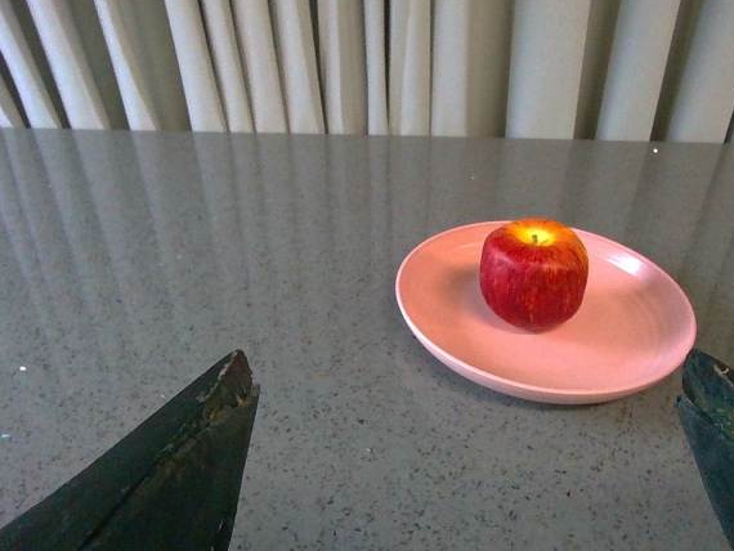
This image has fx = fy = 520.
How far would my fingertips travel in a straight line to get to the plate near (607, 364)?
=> roughly 24.3 cm
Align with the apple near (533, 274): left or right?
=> right
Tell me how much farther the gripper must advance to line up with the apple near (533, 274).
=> roughly 17.7 cm
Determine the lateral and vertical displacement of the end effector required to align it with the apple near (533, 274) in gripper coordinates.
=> right 6.3 cm, down 9.5 cm
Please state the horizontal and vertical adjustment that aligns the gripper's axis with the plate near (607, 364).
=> right 11.1 cm, down 14.8 cm
